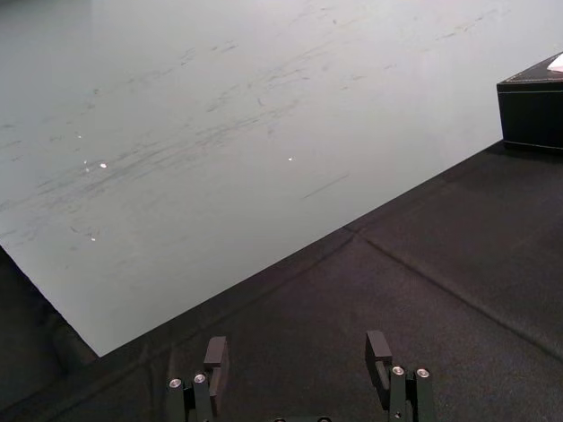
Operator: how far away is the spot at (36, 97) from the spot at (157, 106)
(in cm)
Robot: 18.4 cm
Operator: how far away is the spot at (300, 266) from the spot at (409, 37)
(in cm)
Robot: 50.3 cm
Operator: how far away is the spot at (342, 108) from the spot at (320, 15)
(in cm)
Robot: 16.8 cm
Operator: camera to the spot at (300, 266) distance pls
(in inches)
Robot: 20.9 in
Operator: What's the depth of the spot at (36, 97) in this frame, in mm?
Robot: 565 mm
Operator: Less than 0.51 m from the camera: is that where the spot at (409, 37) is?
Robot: no
